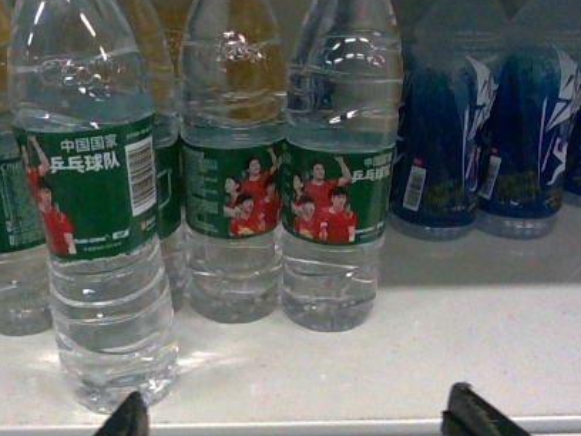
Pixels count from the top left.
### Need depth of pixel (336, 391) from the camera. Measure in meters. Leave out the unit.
0.306

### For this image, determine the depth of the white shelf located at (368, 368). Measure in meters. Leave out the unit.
0.324

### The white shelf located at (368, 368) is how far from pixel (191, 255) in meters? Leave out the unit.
0.126

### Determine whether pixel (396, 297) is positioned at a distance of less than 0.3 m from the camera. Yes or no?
no

